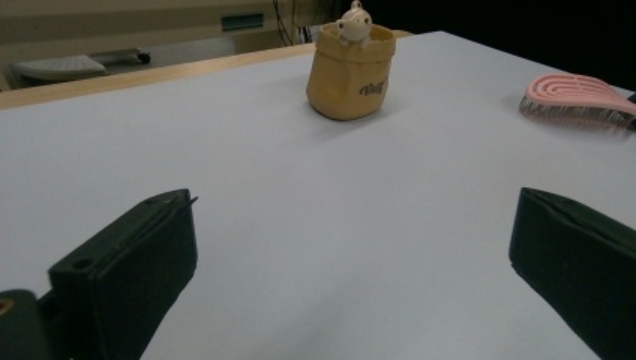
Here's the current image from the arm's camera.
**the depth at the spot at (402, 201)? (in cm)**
24.1 cm

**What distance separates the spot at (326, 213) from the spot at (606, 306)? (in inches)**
6.6 in

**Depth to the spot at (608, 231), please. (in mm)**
64 mm

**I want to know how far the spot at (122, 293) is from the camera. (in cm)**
6.0 cm

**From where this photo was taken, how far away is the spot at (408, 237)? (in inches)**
8.4 in

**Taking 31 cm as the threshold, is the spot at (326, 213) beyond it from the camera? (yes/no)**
No

